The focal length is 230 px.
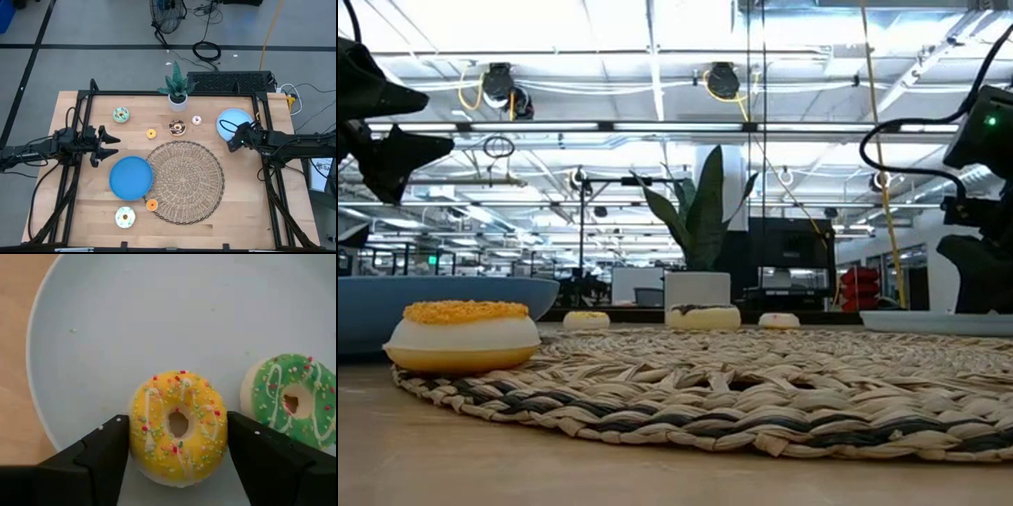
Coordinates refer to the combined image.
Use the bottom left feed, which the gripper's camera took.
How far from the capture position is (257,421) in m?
0.102

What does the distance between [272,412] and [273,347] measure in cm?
4.3

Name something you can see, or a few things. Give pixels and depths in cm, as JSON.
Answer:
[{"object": "pale blue plate", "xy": [212, 302], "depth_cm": 13.2}, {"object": "green donut", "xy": [294, 400], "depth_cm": 11.6}, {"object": "yellow sprinkled donut", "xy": [178, 428], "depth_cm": 10.2}]

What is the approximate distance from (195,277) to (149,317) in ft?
0.125

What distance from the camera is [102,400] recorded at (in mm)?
110

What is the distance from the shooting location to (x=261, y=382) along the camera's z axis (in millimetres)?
107

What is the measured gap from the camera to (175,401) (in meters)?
0.093

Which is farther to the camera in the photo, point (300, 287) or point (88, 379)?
point (300, 287)

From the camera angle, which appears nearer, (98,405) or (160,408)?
(160,408)

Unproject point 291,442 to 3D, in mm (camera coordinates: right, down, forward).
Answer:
(39, 20, 74)

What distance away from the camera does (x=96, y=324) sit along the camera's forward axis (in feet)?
0.387

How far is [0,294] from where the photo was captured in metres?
0.126

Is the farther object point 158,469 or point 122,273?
point 122,273

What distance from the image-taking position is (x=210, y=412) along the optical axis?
9.2 centimetres

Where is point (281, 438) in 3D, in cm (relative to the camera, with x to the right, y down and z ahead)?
(3.8, 2.0, 7.7)

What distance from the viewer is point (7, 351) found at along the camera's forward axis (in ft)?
0.381

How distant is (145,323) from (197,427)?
0.207 ft

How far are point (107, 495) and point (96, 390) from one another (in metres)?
0.053
